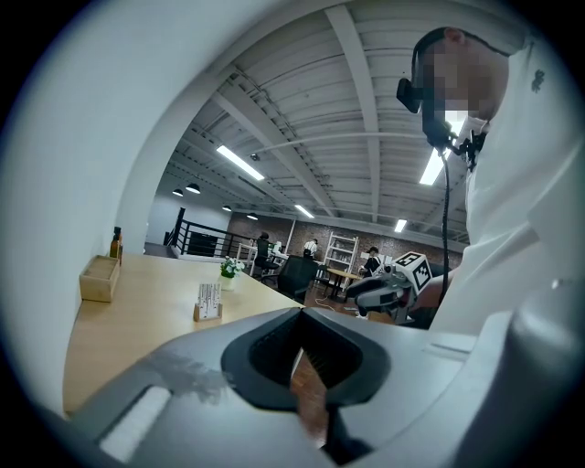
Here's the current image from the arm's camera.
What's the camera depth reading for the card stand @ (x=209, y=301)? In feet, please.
1.4 ft.
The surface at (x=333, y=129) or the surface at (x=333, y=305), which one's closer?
The surface at (x=333, y=129).
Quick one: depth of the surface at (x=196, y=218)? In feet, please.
14.0 ft.
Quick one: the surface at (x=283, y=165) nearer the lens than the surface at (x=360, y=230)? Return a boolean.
True
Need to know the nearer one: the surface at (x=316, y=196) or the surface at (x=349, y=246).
The surface at (x=316, y=196).
